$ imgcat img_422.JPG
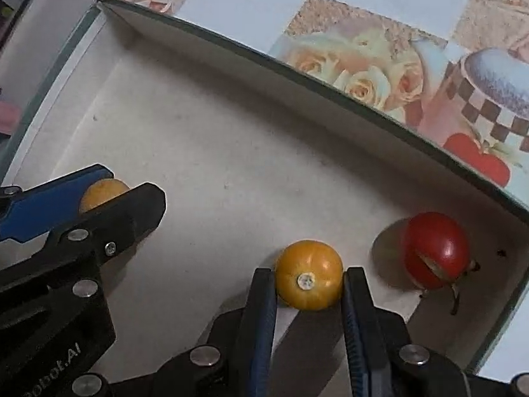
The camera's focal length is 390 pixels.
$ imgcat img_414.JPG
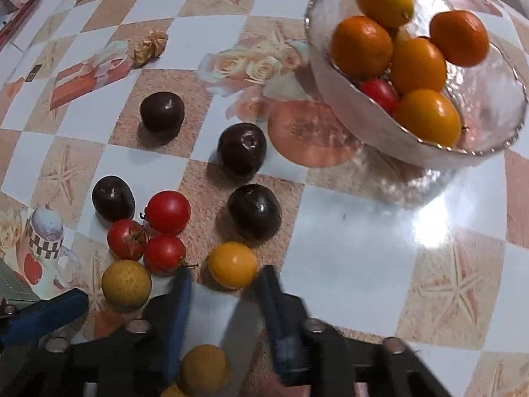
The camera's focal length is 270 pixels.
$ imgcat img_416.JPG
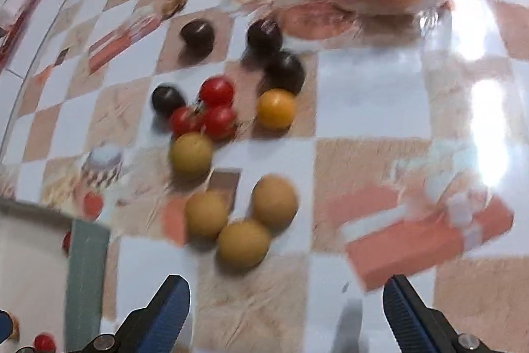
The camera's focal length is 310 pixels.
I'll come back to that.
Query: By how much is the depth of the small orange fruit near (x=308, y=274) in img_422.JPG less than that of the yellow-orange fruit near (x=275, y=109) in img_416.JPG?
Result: 48 mm
